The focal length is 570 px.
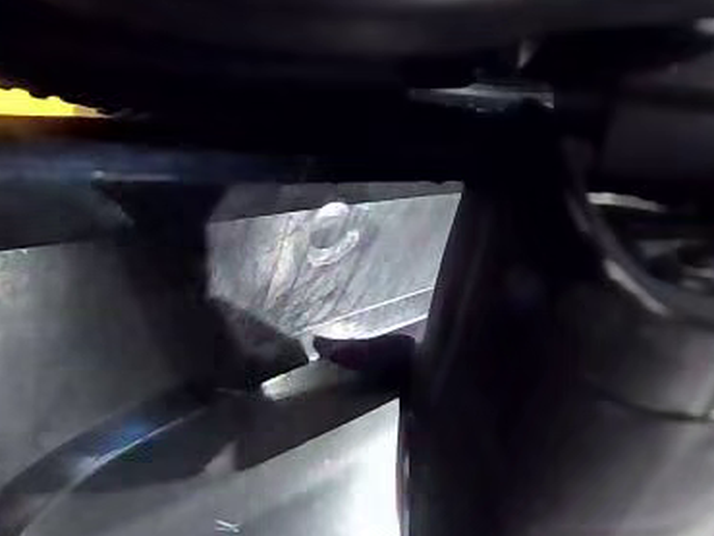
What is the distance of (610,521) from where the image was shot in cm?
6.6

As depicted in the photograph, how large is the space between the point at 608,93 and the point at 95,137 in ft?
0.162

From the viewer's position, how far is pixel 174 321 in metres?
0.071

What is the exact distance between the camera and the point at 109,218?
60 millimetres

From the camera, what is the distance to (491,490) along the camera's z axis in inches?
2.81

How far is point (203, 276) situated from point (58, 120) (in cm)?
2.4

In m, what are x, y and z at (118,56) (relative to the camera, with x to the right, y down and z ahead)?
(-0.023, -0.020, 0.053)

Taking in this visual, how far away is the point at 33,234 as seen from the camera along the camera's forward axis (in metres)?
0.057

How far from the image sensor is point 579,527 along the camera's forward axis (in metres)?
0.067

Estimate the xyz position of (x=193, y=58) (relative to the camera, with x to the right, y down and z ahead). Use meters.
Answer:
(-0.015, -0.019, 0.052)

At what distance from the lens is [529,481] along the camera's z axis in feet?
0.218

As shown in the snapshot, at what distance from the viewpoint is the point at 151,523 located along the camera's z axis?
0.275ft

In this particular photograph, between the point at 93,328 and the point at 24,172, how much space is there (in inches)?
0.78

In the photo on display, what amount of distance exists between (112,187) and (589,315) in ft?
0.159

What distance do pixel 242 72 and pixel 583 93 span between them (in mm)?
32

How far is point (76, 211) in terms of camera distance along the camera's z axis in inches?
2.28

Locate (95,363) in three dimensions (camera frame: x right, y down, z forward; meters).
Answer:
(-0.031, 0.011, 0.068)
